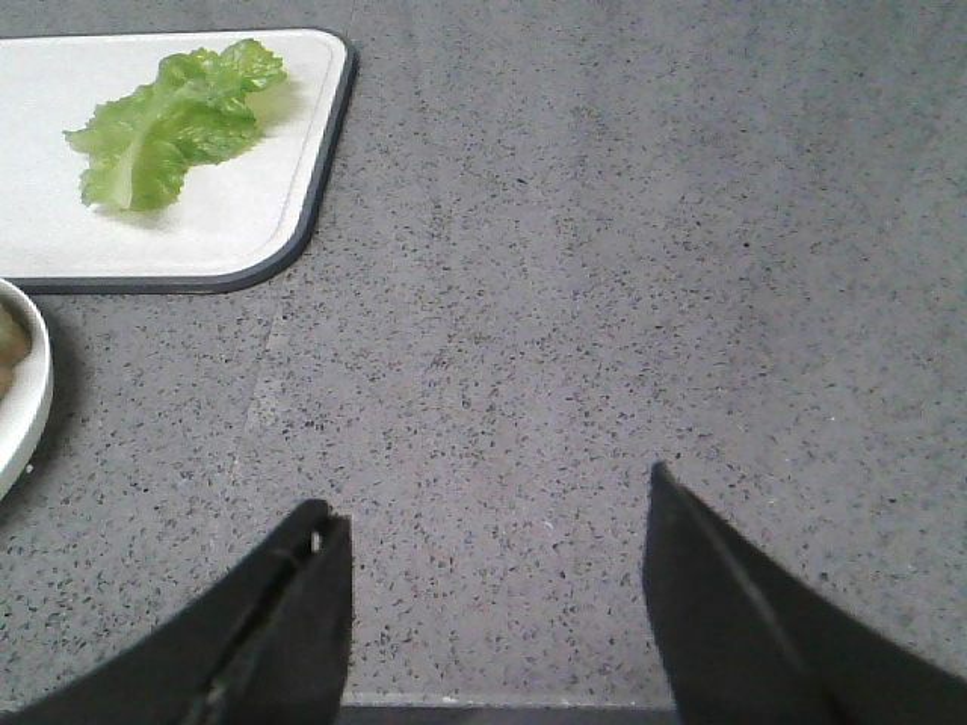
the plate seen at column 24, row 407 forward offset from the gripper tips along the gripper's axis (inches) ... 7.9
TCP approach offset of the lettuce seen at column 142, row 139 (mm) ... 335
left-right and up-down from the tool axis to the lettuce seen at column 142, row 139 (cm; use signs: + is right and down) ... [-19.4, -3.1]
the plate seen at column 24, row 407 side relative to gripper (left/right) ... left
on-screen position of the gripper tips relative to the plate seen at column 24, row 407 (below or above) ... below
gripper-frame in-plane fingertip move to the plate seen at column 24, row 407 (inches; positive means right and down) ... [-8.0, 2.8]
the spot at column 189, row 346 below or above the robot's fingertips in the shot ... above
